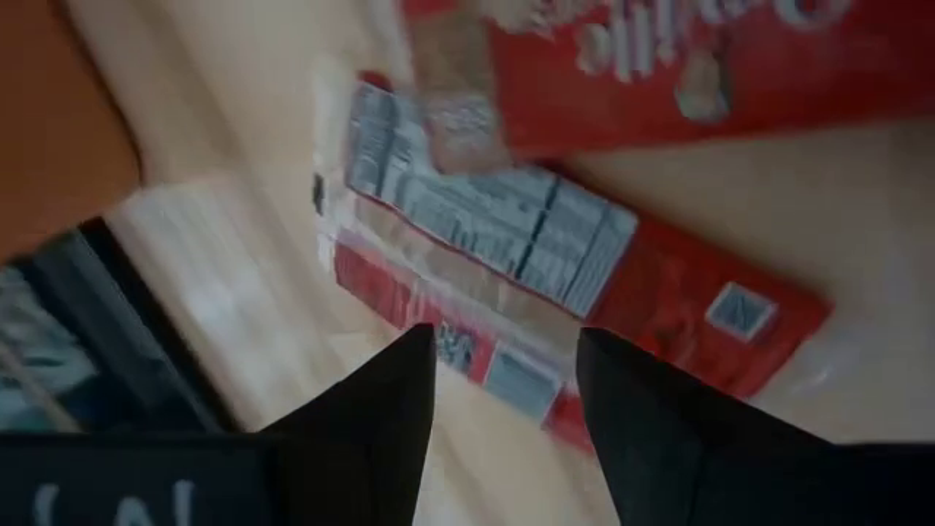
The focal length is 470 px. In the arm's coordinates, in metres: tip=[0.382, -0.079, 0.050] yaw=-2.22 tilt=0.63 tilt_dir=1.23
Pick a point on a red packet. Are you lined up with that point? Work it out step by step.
Red packet: pixel (852, 72)
Spot straight below the gripper: (591, 269)
Error right in the picture ≈ 0.045 m
Error up in the picture ≈ 0.059 m
Picture right, in the arm's axes = (cos(yaw), sin(yaw)) = (cos(-2.22), sin(-2.22)) = (-0.605, -0.797)
Picture up, in the arm's axes = (-sin(yaw), cos(yaw)) = (0.797, -0.605)
Move = error right × picture right + error up × picture up = 0.045 × (-0.605, -0.797) + 0.059 × (0.797, -0.605) = (0.020, -0.072) m
New position = tip + move = (0.382, -0.079) + (0.020, -0.072) = (0.402, -0.151) m
Length of the move = √(0.020² + (-0.072)²) = 0.075 m
Lined up (within 0.02 m)? 0.075 ≥ 0.02, so no
